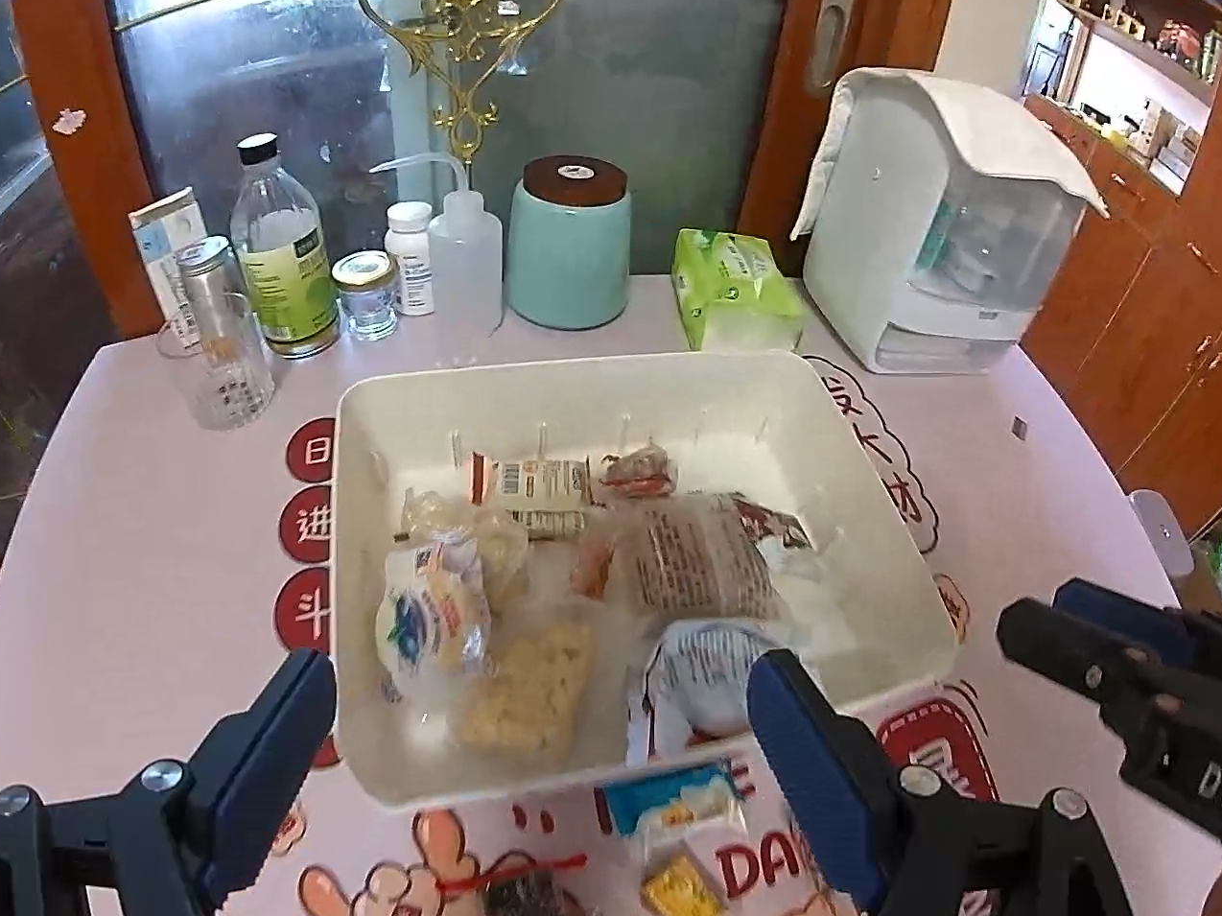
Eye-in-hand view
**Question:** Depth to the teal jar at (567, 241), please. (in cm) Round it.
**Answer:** 44 centimetres

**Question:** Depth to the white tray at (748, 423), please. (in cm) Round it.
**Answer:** 43 centimetres

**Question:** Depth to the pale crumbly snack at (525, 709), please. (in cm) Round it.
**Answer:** 29 centimetres

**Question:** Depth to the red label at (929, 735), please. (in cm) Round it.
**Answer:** 30 centimetres

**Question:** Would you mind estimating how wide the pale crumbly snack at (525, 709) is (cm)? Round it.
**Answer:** 5 centimetres

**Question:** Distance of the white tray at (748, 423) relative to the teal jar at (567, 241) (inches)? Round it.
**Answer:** 8 inches

